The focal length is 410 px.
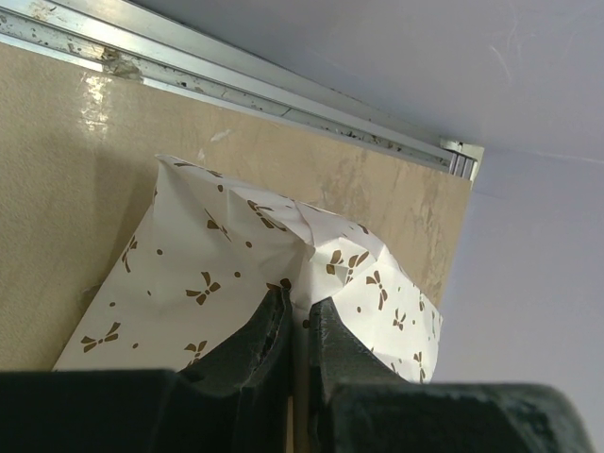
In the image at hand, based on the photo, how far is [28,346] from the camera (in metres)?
0.20

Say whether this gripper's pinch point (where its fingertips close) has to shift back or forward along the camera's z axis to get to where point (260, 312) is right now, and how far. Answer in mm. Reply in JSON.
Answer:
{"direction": "back", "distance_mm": 33}

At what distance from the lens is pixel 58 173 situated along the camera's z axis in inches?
7.31

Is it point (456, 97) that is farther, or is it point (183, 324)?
point (456, 97)

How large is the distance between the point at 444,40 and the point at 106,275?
0.695ft

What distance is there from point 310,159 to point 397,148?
0.16 meters

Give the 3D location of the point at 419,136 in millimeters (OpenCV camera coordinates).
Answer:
(136, -104, 463)

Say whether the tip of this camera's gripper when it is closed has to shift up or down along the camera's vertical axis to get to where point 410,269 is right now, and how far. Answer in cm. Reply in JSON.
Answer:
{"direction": "down", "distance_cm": 2.5}

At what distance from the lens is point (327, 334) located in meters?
0.10

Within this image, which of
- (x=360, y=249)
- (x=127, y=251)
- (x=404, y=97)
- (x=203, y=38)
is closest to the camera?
(x=360, y=249)

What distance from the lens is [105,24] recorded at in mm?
204

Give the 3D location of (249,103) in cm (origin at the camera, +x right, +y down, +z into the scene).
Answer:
(-3.5, -8.4, 28.0)

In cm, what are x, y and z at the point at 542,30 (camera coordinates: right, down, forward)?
(10.6, -8.6, 17.3)

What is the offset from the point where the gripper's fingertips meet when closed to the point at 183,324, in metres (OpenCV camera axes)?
(-0.052, 0.017, 0.029)

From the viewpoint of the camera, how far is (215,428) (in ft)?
0.17

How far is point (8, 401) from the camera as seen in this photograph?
0.113 feet

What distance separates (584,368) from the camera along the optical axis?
46.7 centimetres

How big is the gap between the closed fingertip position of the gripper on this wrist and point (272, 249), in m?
0.02

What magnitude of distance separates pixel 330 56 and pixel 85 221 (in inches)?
6.98

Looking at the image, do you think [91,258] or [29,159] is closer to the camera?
[29,159]

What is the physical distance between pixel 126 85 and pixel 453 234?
0.45m

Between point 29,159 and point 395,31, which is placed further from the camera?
point 395,31

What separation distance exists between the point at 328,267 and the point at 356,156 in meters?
0.21

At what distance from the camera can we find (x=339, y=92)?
13.90 inches

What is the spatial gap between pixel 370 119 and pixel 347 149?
0.254 feet

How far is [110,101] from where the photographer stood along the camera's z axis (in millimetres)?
194

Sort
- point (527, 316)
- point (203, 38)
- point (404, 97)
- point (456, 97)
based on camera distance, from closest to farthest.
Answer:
point (203, 38) → point (456, 97) → point (404, 97) → point (527, 316)
